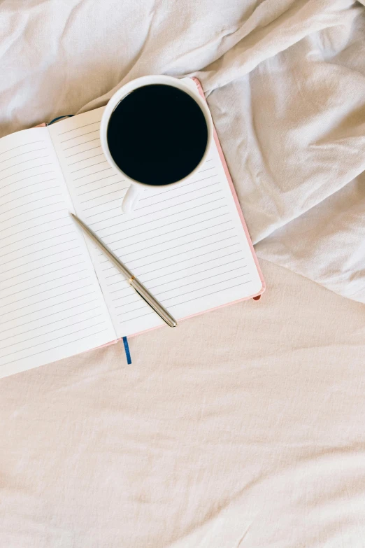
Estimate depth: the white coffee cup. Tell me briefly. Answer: Close to 20.5 inches.
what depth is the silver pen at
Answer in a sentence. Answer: Its depth is about 22.7 inches.
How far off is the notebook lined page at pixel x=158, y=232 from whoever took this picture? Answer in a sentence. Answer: The depth is 23.2 inches.
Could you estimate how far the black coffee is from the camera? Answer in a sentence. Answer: I'd estimate 20.7 inches.
